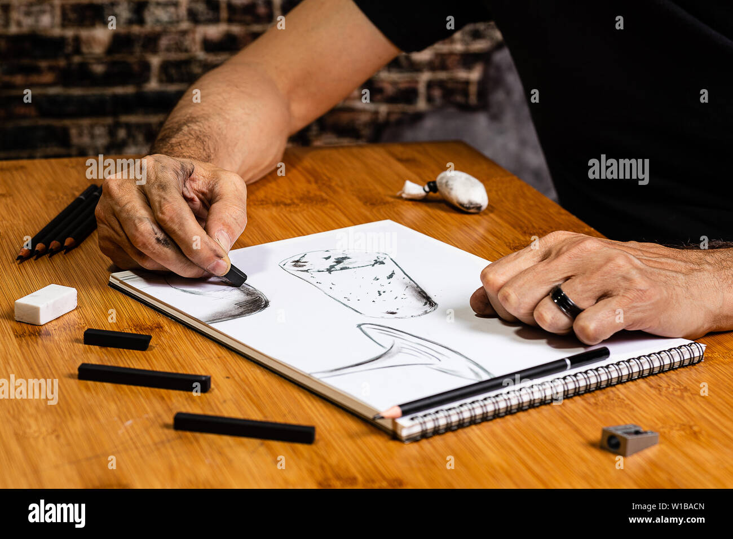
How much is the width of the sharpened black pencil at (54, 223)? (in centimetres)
About 0.7 cm.

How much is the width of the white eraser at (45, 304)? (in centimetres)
About 2.3 cm.

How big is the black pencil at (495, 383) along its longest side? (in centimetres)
About 15.1 cm.

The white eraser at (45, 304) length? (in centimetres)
About 4.4 cm.

